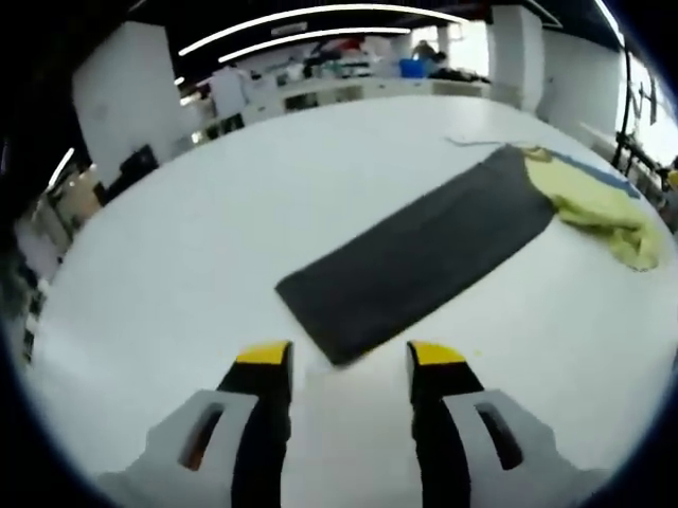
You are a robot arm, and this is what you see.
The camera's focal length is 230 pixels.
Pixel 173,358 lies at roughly 0.134 m from the camera.
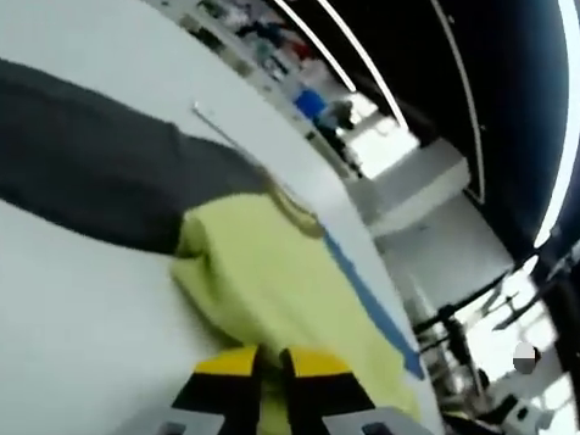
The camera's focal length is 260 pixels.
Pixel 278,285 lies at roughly 0.187 m from the camera.
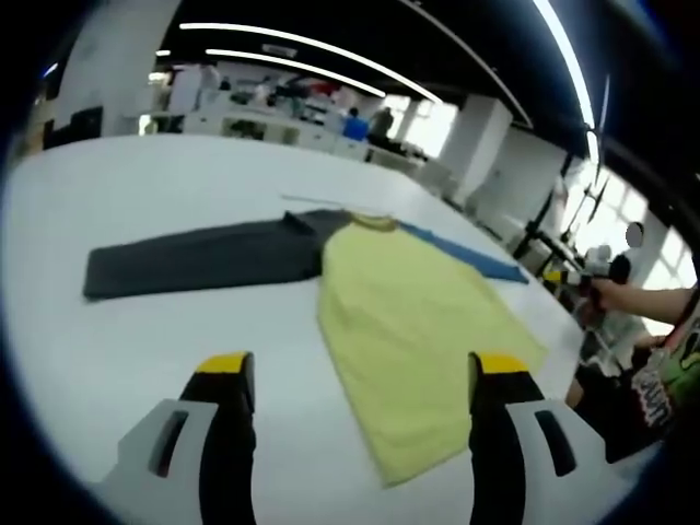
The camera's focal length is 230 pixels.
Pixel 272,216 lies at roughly 0.361 m from the camera.
